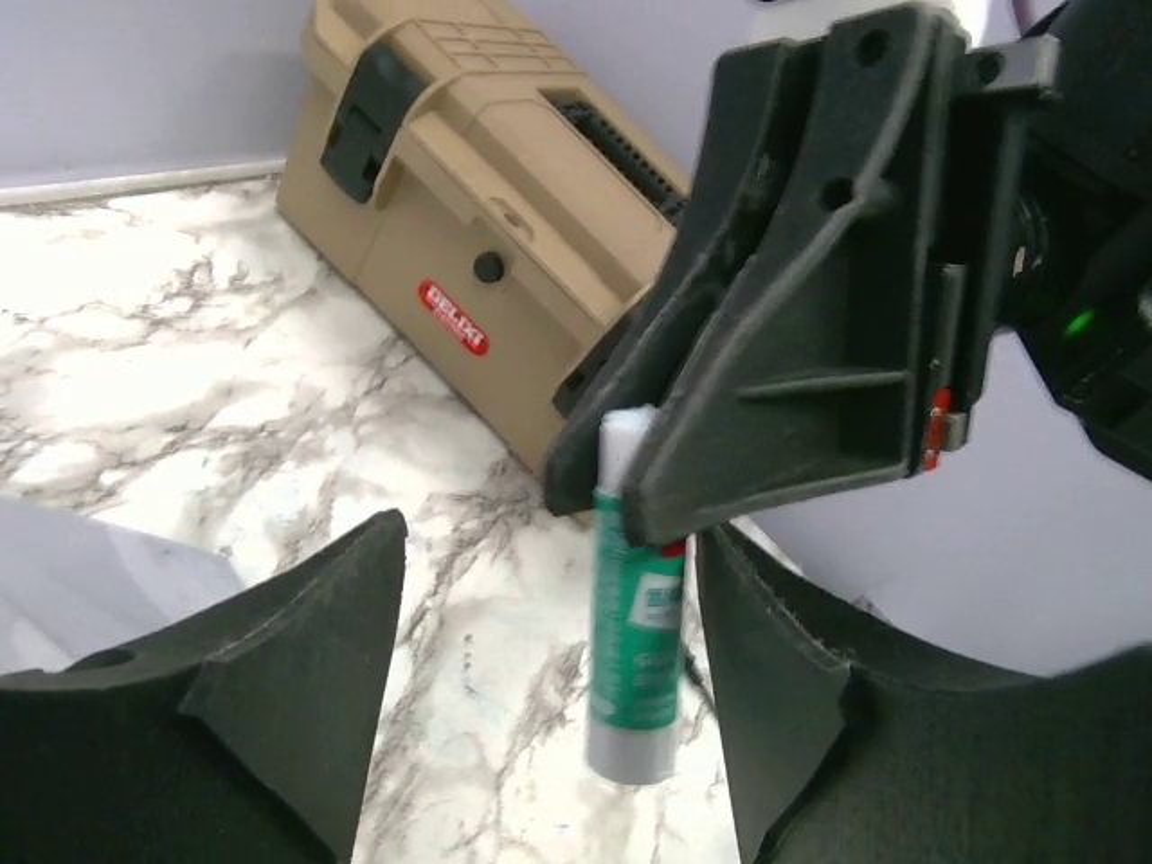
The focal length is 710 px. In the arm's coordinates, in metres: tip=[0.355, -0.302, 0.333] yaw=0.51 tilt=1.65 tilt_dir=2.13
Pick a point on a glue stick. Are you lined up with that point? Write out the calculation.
Glue stick: pixel (638, 602)
Going straight down, the gripper lands at: (550, 529)
Gap right in the picture ≈ 0.016 m
Gap up in the picture ≈ -0.017 m
Picture right, in the arm's axes = (cos(yaw), sin(yaw)) = (cos(0.51), sin(0.51)) = (0.873, 0.488)
Picture up, in the arm's axes = (-sin(yaw), cos(yaw)) = (-0.488, 0.873)
Move = gap right × picture right + gap up × picture up = 0.016 × (0.873, 0.488) + (-0.017) × (-0.488, 0.873) = (0.022, -0.007) m
Goal = tip + move = (0.355, -0.302) + (0.022, -0.007) = (0.377, -0.309) m
Distance to move = √(0.022² + (-0.007)²) = 0.023 m
Lined up (within 0.02 m)? 0.023 ≥ 0.02, so no
